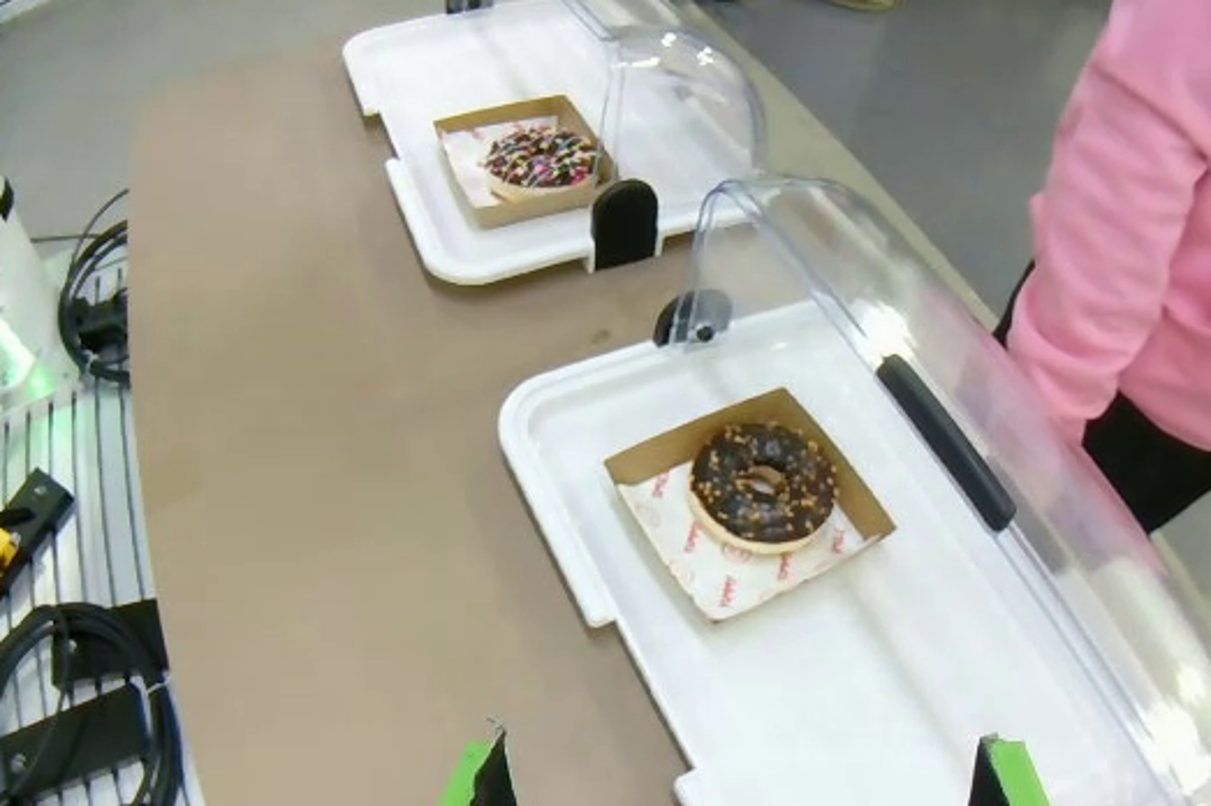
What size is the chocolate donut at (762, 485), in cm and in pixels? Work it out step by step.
Physical size ~ 9.1 cm
Edges: (691, 488), (834, 488)
Size in the image = 834 - 691 = 143 px
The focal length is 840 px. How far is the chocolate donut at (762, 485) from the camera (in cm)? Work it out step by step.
Depth = focal length * physical size / size in the image = 840 * 9.1 / 143 = 53.5 cm
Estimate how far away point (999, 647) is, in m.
0.526
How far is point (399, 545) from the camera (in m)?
0.499
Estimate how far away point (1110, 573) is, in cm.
34.6
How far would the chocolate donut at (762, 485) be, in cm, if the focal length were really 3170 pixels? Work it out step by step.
Depth = focal length * physical size / size in the image = 3170 * 9.1 / 143 = 201.7 cm
